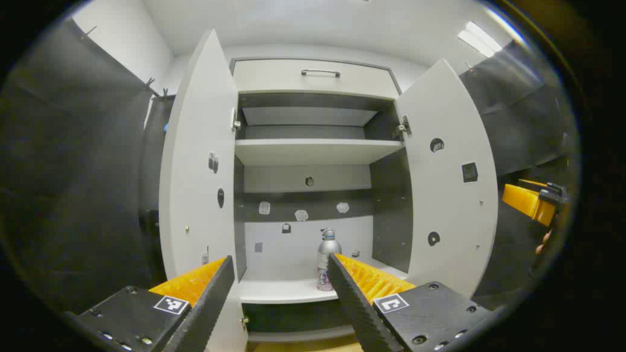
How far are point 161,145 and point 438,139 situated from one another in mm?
1204

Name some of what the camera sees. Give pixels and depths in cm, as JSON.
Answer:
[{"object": "cabinet", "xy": [315, 76], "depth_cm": 48.2}, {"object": "bottle", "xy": [329, 247], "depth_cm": 43.4}]

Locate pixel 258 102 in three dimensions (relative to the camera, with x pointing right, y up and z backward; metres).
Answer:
(-0.149, 0.238, -0.494)

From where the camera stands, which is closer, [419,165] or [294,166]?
[419,165]

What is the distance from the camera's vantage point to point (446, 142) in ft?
1.14

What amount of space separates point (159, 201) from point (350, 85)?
0.55m

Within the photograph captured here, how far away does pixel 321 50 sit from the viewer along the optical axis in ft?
6.23

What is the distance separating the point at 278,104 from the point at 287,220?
433 mm

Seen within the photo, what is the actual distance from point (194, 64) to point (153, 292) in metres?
0.27

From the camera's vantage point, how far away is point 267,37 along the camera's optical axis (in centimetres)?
168.1

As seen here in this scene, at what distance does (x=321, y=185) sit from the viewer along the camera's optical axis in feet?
2.25

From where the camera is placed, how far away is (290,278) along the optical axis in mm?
533

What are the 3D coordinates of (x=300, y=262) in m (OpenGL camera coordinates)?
(-0.037, -0.357, -0.638)

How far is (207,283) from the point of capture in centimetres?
9.0

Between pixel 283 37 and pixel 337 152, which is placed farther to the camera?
pixel 283 37

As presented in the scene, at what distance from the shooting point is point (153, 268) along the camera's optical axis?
0.63m

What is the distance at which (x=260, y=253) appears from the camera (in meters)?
0.61

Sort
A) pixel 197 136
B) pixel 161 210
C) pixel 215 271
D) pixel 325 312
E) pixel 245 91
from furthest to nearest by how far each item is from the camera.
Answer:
pixel 325 312 → pixel 245 91 → pixel 197 136 → pixel 161 210 → pixel 215 271
